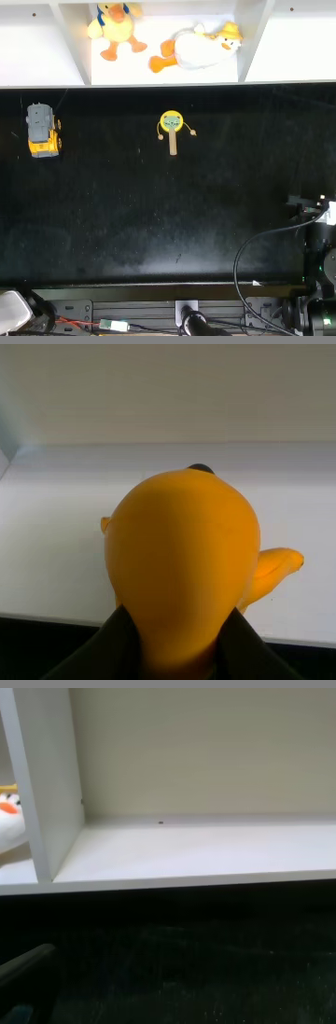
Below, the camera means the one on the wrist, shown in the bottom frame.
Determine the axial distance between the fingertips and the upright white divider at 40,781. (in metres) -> The upright white divider at 40,781: 0.203 m.
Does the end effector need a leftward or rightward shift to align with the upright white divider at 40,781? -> That's left.
